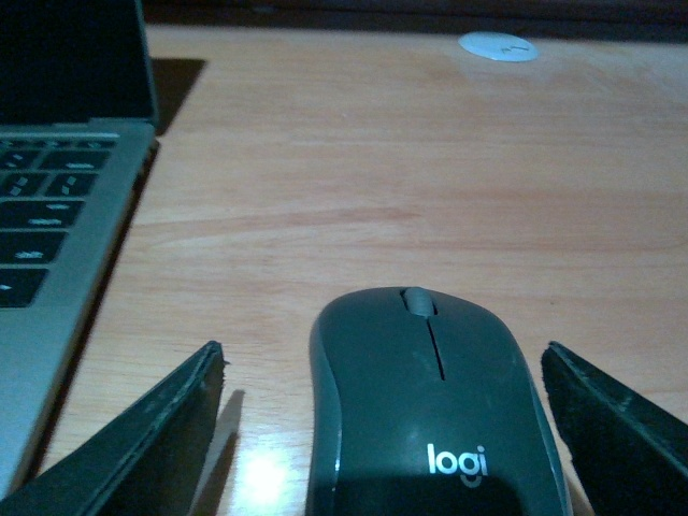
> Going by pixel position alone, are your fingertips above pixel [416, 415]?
Yes.
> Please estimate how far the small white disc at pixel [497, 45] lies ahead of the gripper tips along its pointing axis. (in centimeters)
Roughly 35.1 centimeters.
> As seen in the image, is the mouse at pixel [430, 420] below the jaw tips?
Yes.
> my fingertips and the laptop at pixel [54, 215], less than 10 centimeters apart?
no
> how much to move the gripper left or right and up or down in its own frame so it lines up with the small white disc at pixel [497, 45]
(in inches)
Move the gripper 5.0 inches right and 1.9 inches up.
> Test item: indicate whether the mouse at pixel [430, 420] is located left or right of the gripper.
Should be right.
